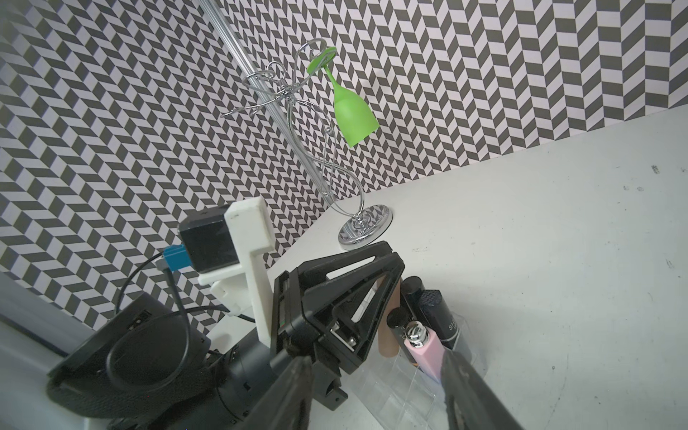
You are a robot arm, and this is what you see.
- As seen in the picture, which way should the gripper move horizontally to make room between itself and the pink lipstick @ (x=424, y=354)?
- left
- which way do i move the gripper sideways to line up with the organizer @ (x=391, y=406)?
- right
